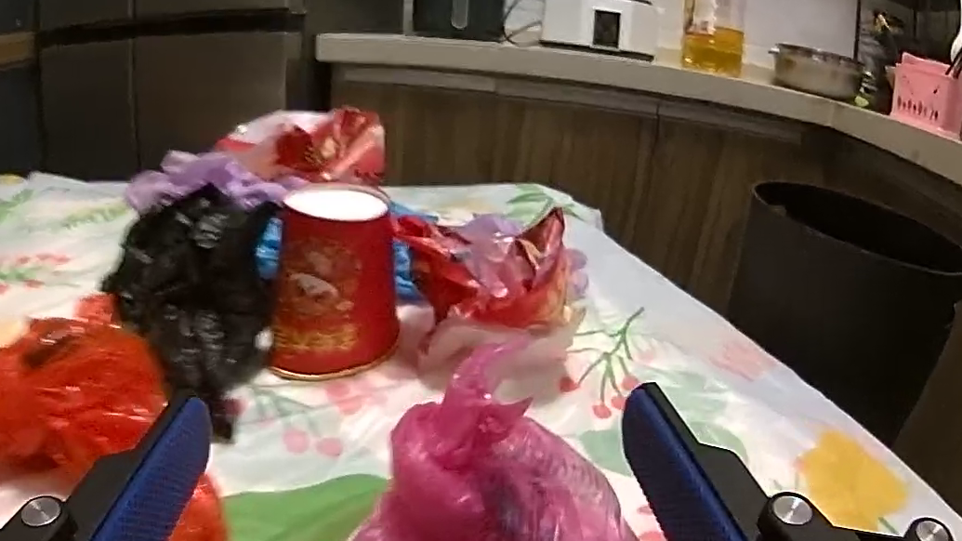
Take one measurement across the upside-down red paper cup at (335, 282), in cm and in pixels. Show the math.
Real span: about 5.9 cm
Endpoints: (277, 278), (395, 287)
Span in the image = sqrt((395 - 277)^2 + (287 - 278)^2) = 118 px
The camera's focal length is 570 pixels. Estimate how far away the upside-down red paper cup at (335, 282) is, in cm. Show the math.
Depth = focal length * real span / span in the image = 570 * 5.9 / 118 = 28.5 cm
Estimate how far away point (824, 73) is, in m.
1.05
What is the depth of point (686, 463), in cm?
8.2
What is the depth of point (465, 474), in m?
0.15
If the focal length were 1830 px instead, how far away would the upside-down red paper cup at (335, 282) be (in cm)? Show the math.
Depth = focal length * real span / span in the image = 1830 * 5.9 / 118 = 91.5 cm
